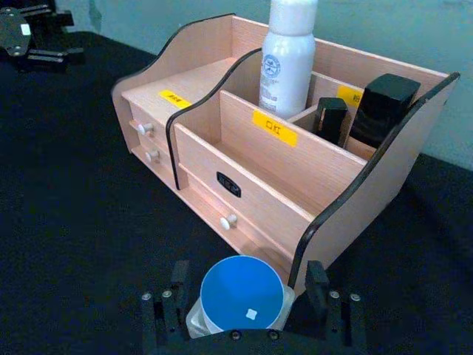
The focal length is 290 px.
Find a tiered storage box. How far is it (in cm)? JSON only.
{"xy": [222, 155], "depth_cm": 23.3}
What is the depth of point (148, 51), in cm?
68.4
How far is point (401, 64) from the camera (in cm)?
25.7
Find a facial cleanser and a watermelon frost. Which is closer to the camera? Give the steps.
Facial cleanser: pixel (288, 62), depth ≈ 23.2 cm
Watermelon frost: pixel (243, 292), depth ≈ 16.5 cm
Depths: 16.5 < 23.2
Answer: watermelon frost
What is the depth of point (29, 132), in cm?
43.0
